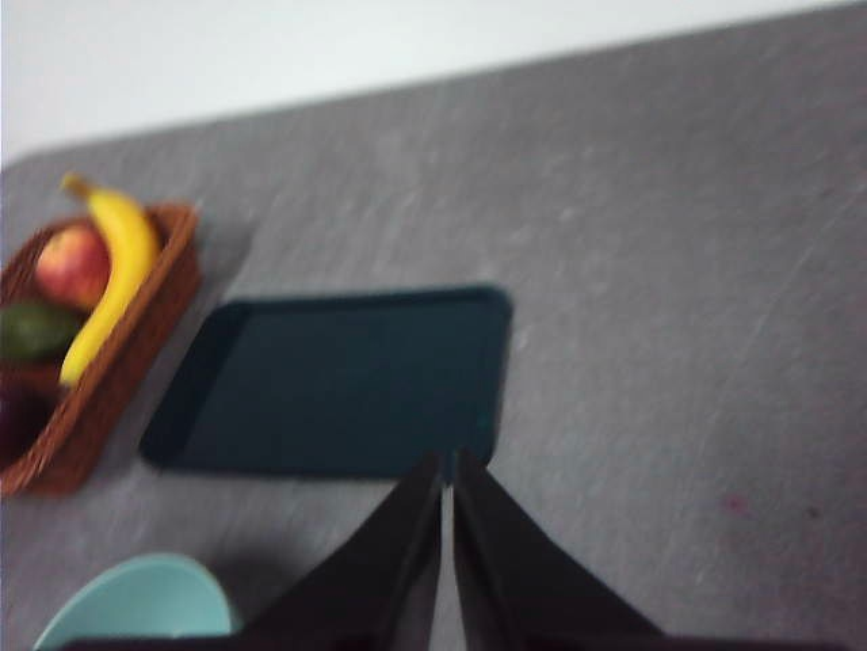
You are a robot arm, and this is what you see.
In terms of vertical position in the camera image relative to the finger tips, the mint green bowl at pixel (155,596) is further down.
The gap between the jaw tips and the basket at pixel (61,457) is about 0.405 m.
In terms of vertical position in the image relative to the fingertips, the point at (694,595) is further down.
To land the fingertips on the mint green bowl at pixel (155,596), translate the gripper 0.165 m to the left, 0.198 m down and 0.165 m forward.
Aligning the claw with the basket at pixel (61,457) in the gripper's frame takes 0.264 m to the left and 0.167 m down.
